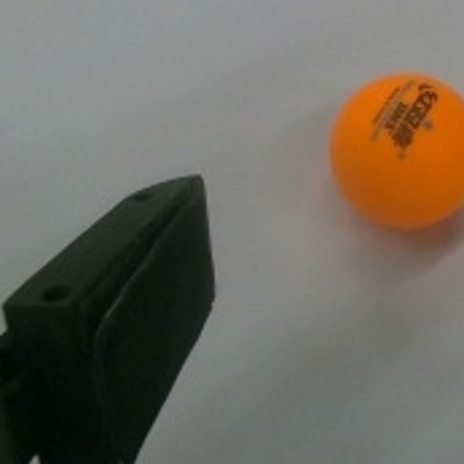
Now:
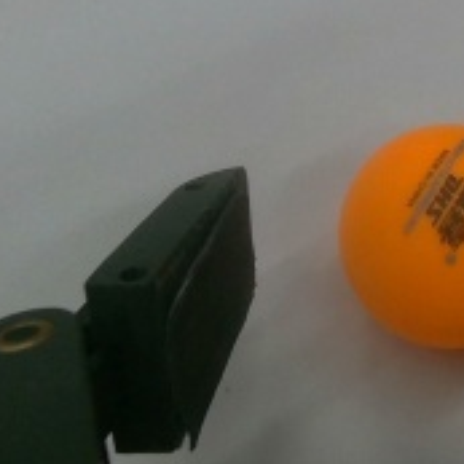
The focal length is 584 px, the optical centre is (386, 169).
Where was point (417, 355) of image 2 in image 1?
[390, 240]
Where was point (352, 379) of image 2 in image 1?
[344, 257]
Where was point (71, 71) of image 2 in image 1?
[125, 54]
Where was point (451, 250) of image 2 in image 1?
[402, 149]
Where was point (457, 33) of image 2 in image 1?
[418, 15]
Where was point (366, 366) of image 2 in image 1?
[354, 248]
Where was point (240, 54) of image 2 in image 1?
[251, 38]
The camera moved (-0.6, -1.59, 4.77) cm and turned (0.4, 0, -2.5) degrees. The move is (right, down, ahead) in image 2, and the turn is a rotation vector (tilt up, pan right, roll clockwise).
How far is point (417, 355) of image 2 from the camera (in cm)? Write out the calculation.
In image 1: (390, 240)
Lens distortion: small
Corrected for the turn = (390, 240) rotated by (-0.4, 0, 2.5) degrees = (387, 244)
Disparity in y = 244 - 355 = -111 px
Pixels from centre = 244 - 169 = 75 px
Depth = (focal length × move down - pixels from centre × move ahead) / disparity = (584 × (-1.59) - 75 × 4.77) / (-111) = (-928.56 - 357.75) / (-111) = -1286.31 / (-111) = 11.6 cm
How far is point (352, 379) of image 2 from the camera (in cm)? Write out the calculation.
In image 1: (344, 257)
Lens distortion: small
Corrected for the turn = (344, 257) rotated by (-0.4, 0, 2.5) degrees = (340, 259)
Disparity in y = 259 - 379 = -120 px
Pixels from centre = 259 - 169 = 90 px
Depth = (focal length × move down - pixels from centre × move ahead) / disparity = (584 × (-1.59) - 90 × 4.77) / (-120) = (-928.56 - 429.3) / (-120) = -1357.86 / (-120) = 11.3 cm
